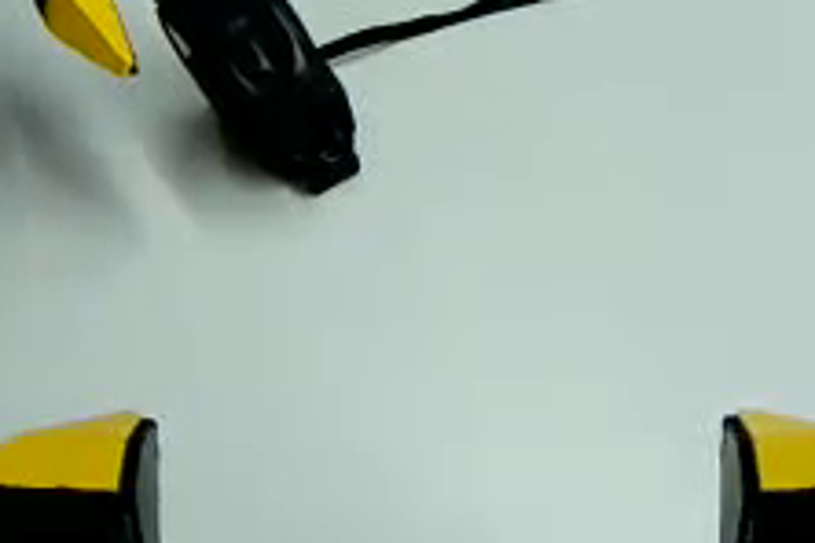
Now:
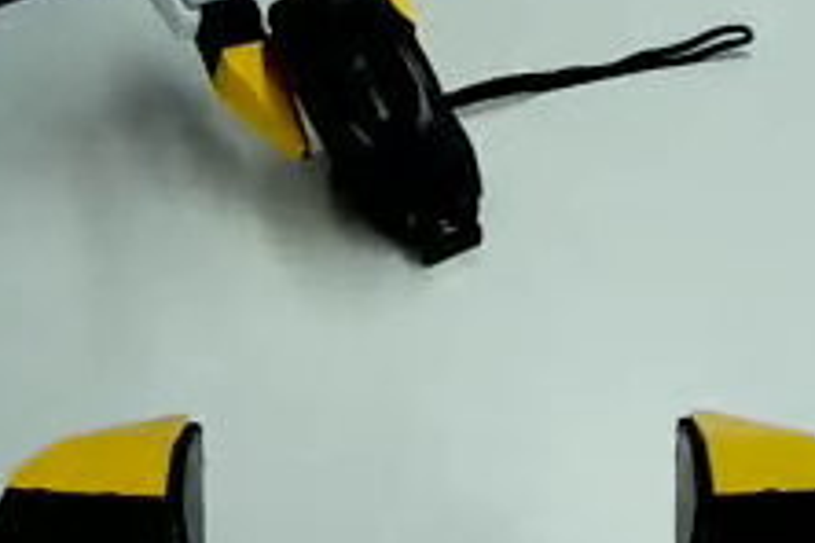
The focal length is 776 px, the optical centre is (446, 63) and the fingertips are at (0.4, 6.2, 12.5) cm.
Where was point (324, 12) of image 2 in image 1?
out of view
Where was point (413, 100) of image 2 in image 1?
[289, 52]
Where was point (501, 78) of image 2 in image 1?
[359, 31]
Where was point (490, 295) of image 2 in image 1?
[373, 219]
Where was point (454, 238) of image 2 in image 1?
[334, 168]
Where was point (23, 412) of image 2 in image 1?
out of view
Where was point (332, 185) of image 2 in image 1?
[220, 135]
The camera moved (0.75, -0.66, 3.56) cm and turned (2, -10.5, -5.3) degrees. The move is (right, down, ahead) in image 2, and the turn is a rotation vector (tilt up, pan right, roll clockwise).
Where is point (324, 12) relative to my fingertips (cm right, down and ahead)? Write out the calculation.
Same point in image 1: out of view, so can't triangulate
Estimated depth ≈ 26.6 cm
Right of the camera = (x - centre x) * depth / focal length = (324 - 446) * 26.6 / 776 = -4.2 cm
Down from the camera = (y - centre y) * depth / focal length = (12 - 63) * 26.6 / 776 = -1.7 cm
Offset = (right, down, depth) - fingertips = (-4.2, -1.7, 26.6) - (0.4, 6.2, 12.5) = (-4.6, -7.9, 14.1) cm
Would closing now pinch that exact spot? no
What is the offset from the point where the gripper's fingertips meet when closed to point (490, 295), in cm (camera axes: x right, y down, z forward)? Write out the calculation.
Same point in image 1: (373, 219)
Lens distortion: too large to triangulate
Estimated depth ≈ 25.2 cm
Right of the camera ≈ 1.5 cm
Down from the camera ≈ 7.8 cm
Offset = (right, down, depth) - fingertips = (1.5, 7.8, 25.2) - (0.4, 6.2, 12.5) = (1.1, 1.6, 12.7) cm
Would closing now pinch that exact spot? no
